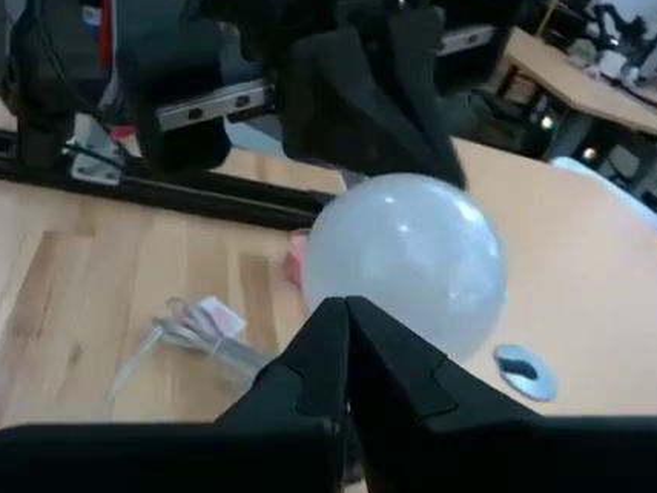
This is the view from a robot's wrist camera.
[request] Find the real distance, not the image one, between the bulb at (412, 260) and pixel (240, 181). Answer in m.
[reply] 0.550
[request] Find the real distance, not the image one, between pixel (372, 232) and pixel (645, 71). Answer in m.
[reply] 3.618
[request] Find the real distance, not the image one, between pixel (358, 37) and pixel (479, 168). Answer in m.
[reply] 0.946
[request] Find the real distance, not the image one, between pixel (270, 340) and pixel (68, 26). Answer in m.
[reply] 0.351
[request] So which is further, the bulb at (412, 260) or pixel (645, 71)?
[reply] pixel (645, 71)
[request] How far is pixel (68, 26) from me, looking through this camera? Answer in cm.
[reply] 44.9
